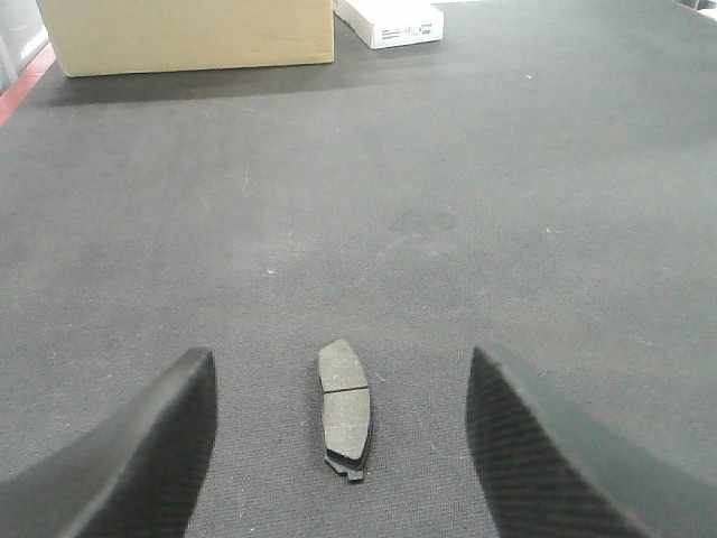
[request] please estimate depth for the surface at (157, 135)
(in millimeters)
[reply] 754
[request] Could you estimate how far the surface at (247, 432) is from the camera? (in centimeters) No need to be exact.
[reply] 38
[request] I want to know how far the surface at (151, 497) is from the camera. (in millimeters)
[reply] 80
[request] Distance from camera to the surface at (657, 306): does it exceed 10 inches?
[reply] yep
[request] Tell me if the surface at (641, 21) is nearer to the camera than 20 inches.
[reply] nope
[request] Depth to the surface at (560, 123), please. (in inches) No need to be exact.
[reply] 29
